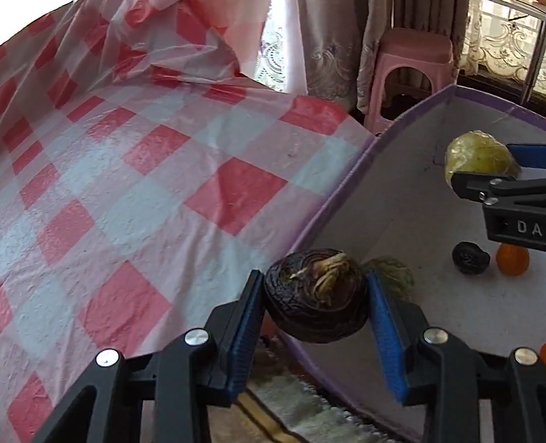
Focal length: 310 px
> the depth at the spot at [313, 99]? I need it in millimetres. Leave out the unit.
266
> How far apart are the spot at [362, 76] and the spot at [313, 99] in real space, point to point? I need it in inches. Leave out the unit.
36.1
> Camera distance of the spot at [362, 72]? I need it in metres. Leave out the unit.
1.007
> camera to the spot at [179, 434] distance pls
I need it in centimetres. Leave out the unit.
5.0
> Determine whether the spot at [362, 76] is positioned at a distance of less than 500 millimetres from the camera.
no
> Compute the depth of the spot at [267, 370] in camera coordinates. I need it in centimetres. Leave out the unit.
17.2
